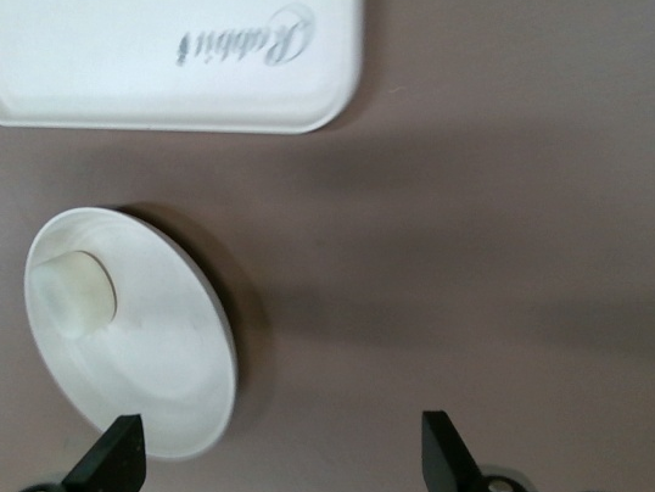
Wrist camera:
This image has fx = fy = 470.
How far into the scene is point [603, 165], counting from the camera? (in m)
0.210 m

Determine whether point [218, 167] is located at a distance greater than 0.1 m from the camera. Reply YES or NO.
YES

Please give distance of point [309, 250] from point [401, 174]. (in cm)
7.2 cm

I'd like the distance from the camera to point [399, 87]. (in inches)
9.2 in

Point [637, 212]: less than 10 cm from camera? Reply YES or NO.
NO

